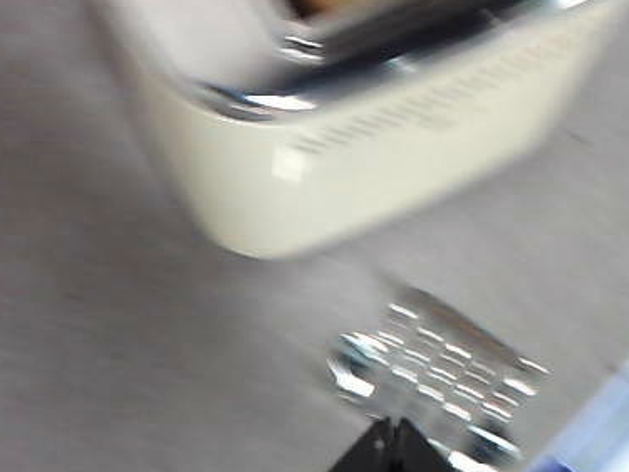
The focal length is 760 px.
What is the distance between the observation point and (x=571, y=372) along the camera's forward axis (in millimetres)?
454

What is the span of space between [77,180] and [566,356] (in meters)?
0.320

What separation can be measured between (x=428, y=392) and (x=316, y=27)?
23.0cm

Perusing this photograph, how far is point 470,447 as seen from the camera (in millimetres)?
433

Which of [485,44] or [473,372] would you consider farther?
[473,372]

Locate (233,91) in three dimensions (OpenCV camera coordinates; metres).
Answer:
(-0.030, -0.055, 0.299)

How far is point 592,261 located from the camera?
48.4cm

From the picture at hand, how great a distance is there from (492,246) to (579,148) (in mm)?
100

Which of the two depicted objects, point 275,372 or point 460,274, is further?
point 460,274

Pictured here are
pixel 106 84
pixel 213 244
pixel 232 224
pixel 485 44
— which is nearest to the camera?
pixel 485 44

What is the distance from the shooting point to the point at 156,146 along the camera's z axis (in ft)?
1.521

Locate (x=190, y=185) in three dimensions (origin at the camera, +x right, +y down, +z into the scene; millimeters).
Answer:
(-64, -26, 410)

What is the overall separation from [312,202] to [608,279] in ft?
0.716

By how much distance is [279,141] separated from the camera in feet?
1.044

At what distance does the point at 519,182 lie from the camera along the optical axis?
503mm

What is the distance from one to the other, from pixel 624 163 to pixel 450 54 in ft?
0.824

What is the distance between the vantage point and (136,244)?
0.473m

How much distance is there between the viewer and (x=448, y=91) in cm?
34.4

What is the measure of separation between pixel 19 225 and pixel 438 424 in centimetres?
27.4

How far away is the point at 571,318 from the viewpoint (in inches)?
18.41

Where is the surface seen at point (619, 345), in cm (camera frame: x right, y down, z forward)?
(19.2, 6.9, 46.3)

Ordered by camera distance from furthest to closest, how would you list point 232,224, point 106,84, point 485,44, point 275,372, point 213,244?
point 106,84 → point 213,244 → point 275,372 → point 232,224 → point 485,44

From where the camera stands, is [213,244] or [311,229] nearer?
[311,229]
